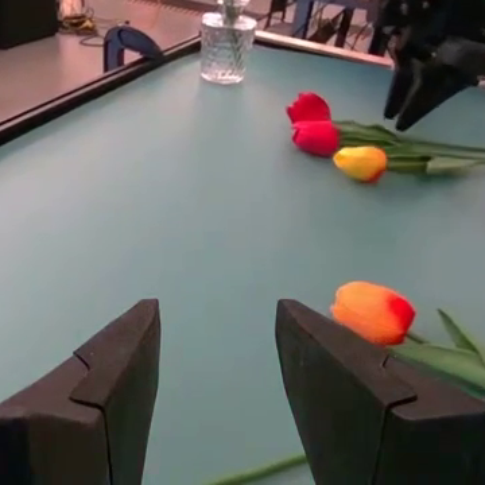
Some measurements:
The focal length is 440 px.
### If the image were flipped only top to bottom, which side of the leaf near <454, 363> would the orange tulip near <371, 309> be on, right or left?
Left.

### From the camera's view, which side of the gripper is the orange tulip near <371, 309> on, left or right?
Right.

